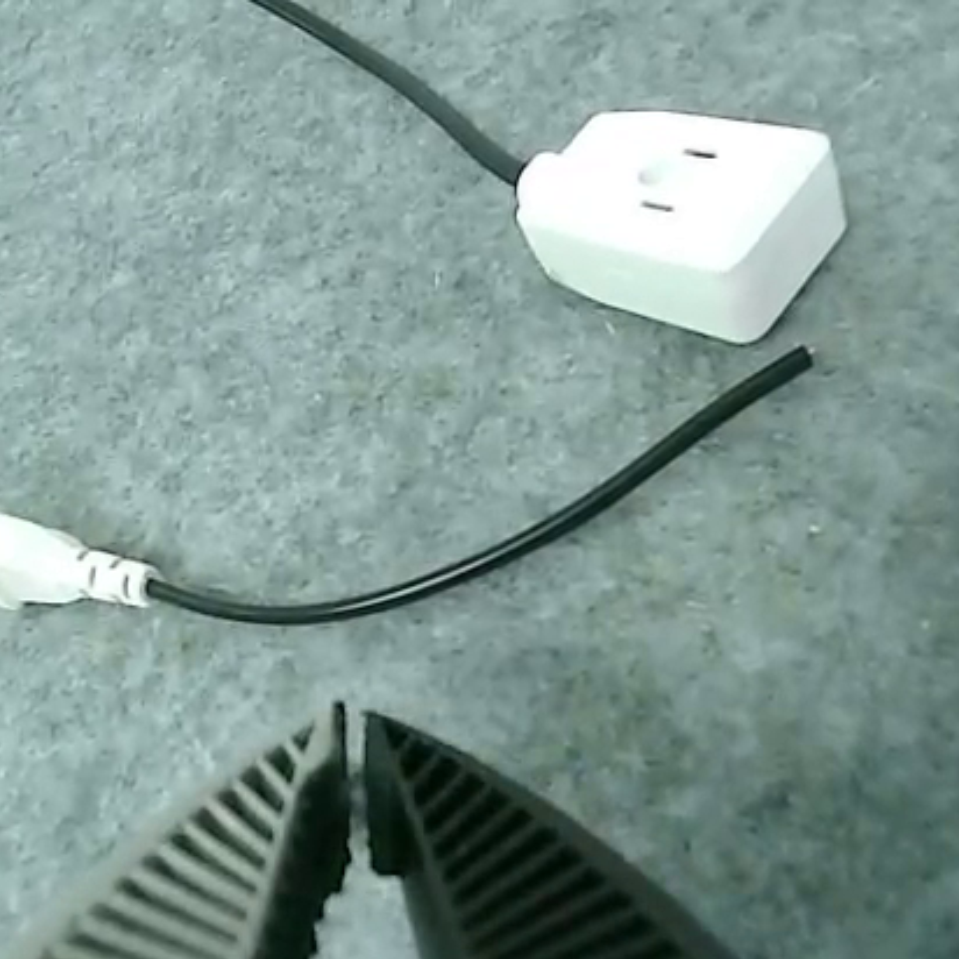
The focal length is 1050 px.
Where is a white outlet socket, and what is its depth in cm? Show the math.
Pixel: (683, 210)
Opposite edges: (518, 202), (834, 244)
Size in the image = sqrt((834 - 518)**2 + (244 - 202)**2) = 319 px
Actual size ~ 5.2 cm
Distance from the camera = focal length * actual size / size in the image = 1050 * 5.2 / 319 = 17.1 cm
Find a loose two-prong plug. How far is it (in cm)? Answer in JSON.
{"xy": [8, 557], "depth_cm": 20.6}
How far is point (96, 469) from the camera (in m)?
0.222
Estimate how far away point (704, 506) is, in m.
0.168
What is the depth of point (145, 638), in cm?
20.0
